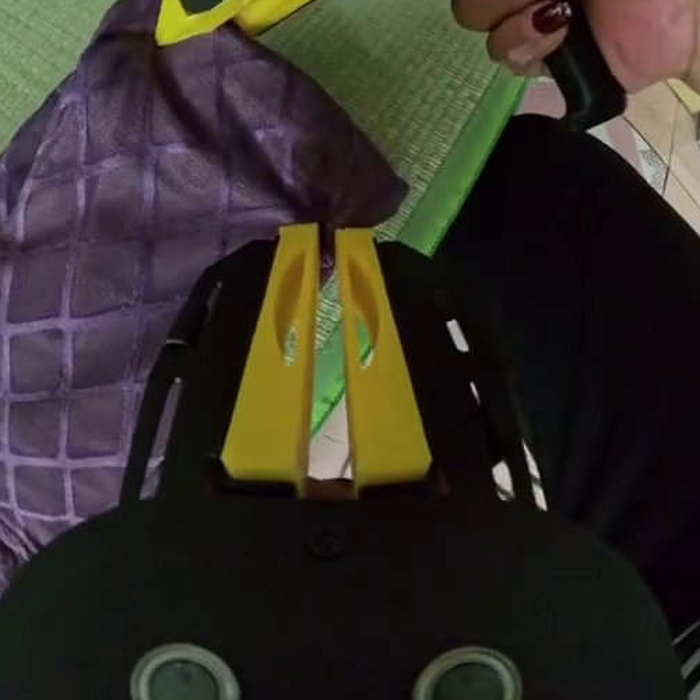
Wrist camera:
Camera-wise, point column 531, row 526 or point column 418, row 362, which is closer?
Point column 531, row 526.
How far is point column 398, row 474 from me, looking through this camera? Measure in mm.
About 70 mm.
Checking: how far is point column 94, row 20 from my camera right now? Measure in mm.
About 133 mm.
Say which is more distant from the camera: point column 417, row 383 or point column 366, row 551.
Point column 417, row 383.
Q: distance between point column 417, row 383 and point column 245, row 478? Measure in mm.
About 38 mm.
Depth reading at point column 245, row 478? Measure in mm.
About 69 mm.
What is the Euclidean distance between point column 418, row 362 and point column 366, row 551? Measure in mm.
About 42 mm.
